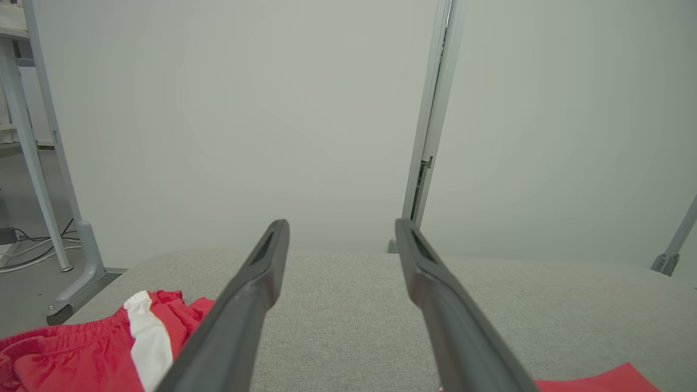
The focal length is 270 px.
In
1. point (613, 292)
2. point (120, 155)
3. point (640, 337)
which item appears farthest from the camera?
point (120, 155)

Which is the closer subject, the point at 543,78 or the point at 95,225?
the point at 543,78

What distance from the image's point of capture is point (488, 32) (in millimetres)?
654

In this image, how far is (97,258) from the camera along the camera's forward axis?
0.842 metres

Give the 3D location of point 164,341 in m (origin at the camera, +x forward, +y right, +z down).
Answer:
(0.224, -0.158, 0.114)

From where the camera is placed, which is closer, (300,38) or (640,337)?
(640,337)

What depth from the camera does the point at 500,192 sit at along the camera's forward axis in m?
0.820

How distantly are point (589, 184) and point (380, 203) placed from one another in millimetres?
671

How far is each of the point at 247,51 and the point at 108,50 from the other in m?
0.348

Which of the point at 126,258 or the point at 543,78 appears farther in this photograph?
the point at 126,258

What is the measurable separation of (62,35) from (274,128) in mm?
562

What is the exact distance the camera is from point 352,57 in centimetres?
66.8

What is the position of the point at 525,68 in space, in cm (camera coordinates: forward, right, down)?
(68.9, 47.0, -37.2)

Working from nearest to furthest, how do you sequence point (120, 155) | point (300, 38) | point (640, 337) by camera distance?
point (640, 337) < point (300, 38) < point (120, 155)

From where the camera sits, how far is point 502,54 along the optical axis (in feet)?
2.211

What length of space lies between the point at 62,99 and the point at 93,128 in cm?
9.9

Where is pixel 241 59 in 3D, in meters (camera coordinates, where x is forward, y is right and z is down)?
(0.658, -0.267, -0.375)

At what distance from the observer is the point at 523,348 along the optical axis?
0.303 meters

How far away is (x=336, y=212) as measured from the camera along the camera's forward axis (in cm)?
82.4

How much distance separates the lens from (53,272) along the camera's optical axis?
3.117 feet

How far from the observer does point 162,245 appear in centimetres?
83.9

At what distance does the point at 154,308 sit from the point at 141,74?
0.676 metres

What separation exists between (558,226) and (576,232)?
3.22 inches
